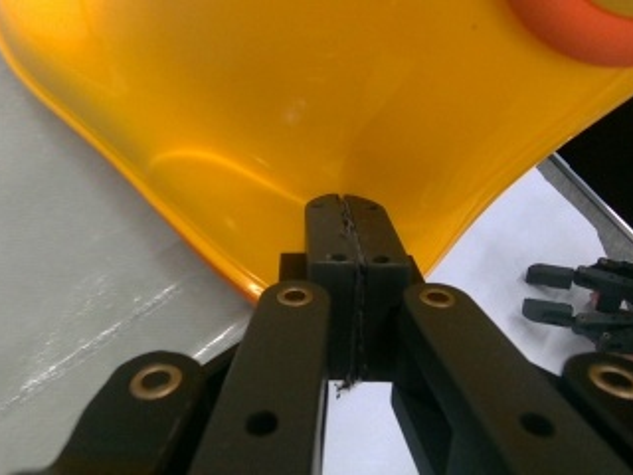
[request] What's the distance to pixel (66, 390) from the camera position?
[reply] Looks like 11.1 inches.
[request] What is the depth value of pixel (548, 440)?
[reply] That's 1.9 inches.
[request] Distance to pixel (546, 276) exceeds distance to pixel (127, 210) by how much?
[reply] My estimate is 3.2 inches.
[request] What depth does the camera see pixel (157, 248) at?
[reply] I'd estimate 13.1 inches.
